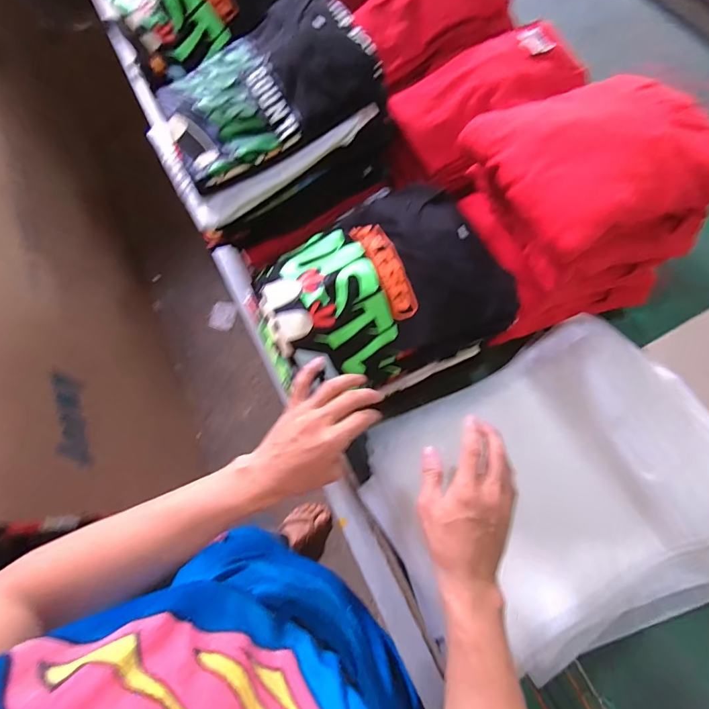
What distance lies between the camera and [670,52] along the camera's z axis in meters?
0.975

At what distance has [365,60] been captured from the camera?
1.610 ft

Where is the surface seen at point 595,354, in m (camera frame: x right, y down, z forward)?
(0.322, -0.003, 0.560)

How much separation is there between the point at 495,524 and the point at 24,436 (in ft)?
2.616

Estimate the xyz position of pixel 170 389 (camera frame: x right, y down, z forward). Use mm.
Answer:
(-632, 116, 1408)

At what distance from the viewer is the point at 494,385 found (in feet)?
2.057

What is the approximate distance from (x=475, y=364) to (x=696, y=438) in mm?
283

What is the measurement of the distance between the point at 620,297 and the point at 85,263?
1.579 m

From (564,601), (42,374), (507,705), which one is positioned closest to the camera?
(507,705)

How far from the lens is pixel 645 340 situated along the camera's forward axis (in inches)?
26.69

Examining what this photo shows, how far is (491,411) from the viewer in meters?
0.609

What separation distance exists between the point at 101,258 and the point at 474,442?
62.43 inches

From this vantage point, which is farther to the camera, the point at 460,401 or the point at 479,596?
the point at 460,401

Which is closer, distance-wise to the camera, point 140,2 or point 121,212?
point 140,2

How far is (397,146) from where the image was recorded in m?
0.614

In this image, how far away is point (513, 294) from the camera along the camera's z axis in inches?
19.01

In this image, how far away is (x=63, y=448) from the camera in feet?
2.661

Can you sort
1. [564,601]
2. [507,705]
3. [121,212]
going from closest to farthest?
1. [507,705]
2. [564,601]
3. [121,212]

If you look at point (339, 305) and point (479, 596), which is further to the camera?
point (339, 305)

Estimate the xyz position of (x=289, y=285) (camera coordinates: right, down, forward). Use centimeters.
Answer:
(-7.6, -8.2, 47.2)

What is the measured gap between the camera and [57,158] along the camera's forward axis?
4.670 feet

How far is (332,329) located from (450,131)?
35.7 cm

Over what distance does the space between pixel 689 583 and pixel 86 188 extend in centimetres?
198.3
